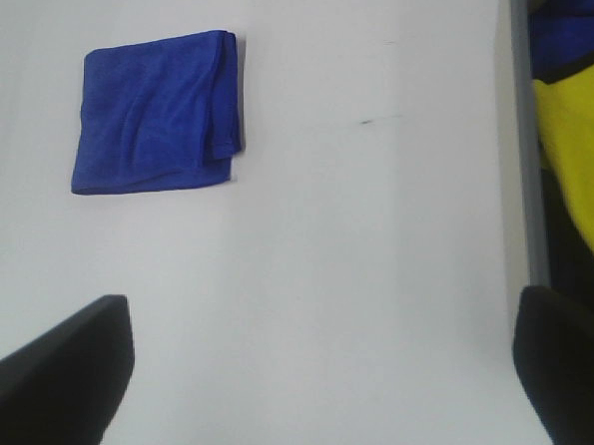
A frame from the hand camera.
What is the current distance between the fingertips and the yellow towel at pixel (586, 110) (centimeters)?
31.7

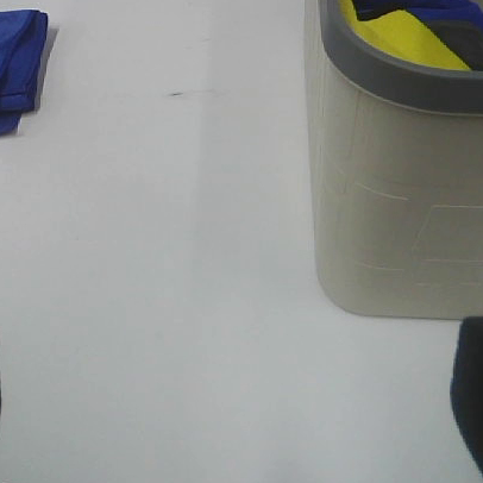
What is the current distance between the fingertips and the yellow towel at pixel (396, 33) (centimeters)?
40.0

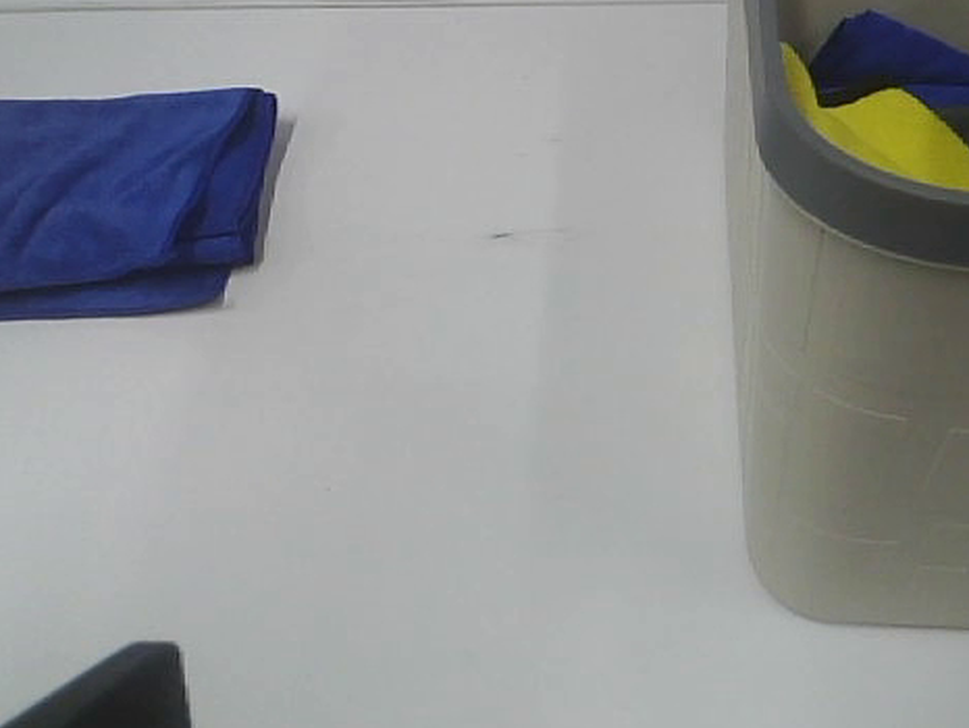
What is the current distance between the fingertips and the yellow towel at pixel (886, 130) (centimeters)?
40.0

